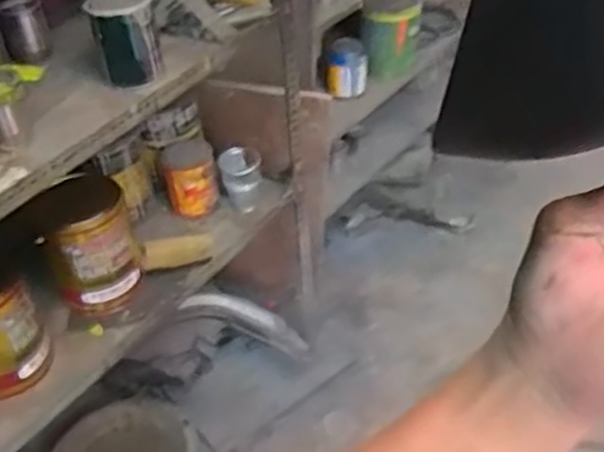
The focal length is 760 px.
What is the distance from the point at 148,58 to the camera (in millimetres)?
1168

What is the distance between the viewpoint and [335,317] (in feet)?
6.485

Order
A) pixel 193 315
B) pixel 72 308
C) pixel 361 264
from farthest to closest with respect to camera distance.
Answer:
1. pixel 361 264
2. pixel 193 315
3. pixel 72 308

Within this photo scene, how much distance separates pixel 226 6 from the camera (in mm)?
1358

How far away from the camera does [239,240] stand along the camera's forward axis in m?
1.453

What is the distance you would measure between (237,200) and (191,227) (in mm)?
111

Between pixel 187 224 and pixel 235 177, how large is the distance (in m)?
0.137

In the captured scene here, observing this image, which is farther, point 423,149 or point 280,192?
point 423,149

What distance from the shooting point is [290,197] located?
1535 millimetres

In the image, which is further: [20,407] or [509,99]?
[20,407]

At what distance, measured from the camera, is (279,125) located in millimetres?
1607

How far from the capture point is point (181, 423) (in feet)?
5.284

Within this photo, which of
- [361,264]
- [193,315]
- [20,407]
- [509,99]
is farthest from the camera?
[361,264]

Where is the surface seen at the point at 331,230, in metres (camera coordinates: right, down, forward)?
(0.082, 0.012, 2.188)

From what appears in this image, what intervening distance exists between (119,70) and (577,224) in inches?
38.55

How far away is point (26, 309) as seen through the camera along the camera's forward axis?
3.812 ft

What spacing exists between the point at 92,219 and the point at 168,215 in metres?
0.306

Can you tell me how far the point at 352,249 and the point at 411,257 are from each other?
0.163 metres

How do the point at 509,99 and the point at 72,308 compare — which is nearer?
the point at 509,99

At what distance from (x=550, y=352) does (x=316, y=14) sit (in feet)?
4.476

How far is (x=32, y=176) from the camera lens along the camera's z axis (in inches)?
38.80

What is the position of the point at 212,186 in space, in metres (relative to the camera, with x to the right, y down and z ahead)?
(-0.183, -0.081, 1.519)

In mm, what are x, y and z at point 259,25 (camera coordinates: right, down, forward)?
(-76, -352, 1319)
